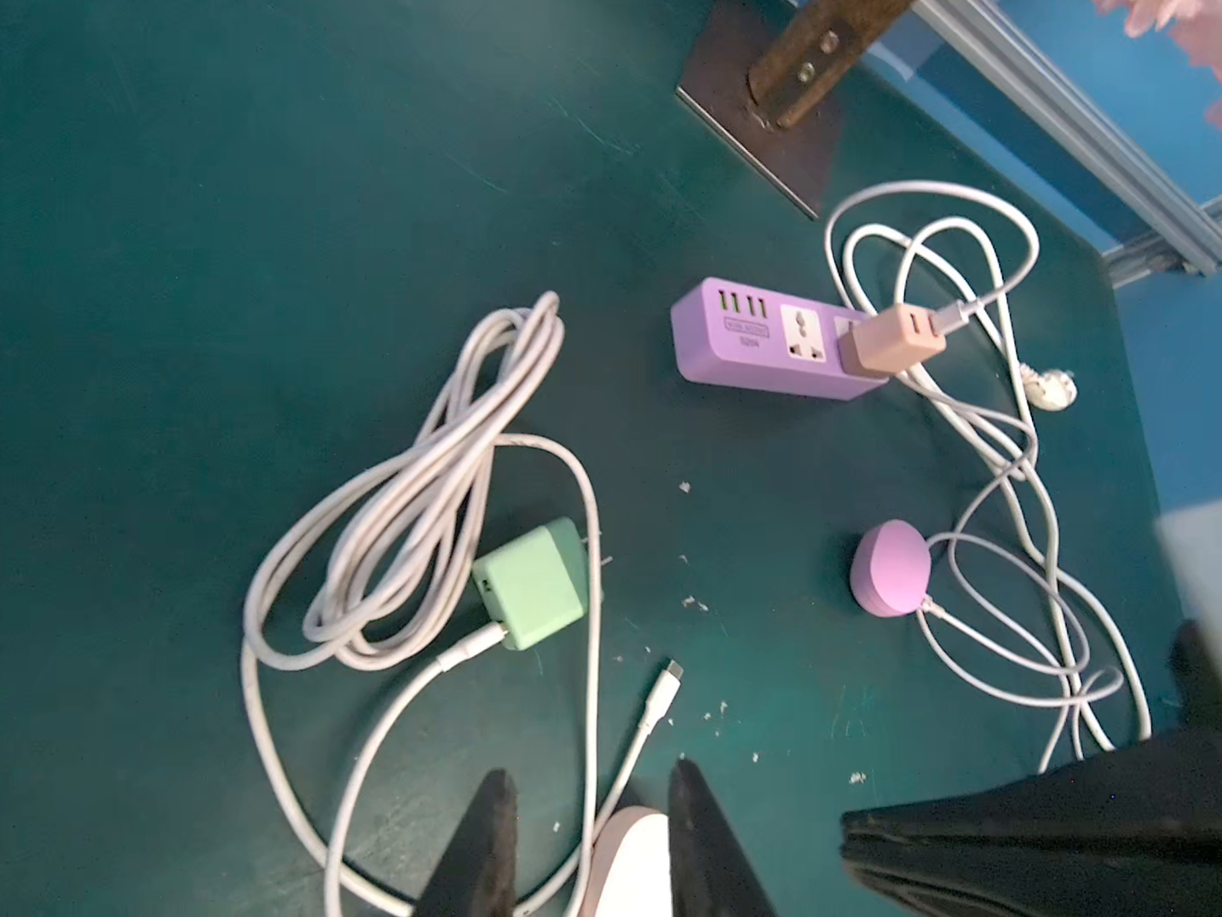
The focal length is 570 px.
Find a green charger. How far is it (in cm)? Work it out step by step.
Pixel: (531, 578)
Edges: (487, 609), (585, 561)
Apparent size = √((585 − 487)² + (609 − 561)²) = 109 px
Real size ≈ 4.5 cm
Distance from the camera = focal length × real size / apparent size = 570 × 4.5 / 109 = 23.5 cm
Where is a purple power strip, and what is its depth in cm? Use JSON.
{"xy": [758, 339], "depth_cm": 32.9}
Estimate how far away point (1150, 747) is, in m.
0.122
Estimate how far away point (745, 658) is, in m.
0.309
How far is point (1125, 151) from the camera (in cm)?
56.5
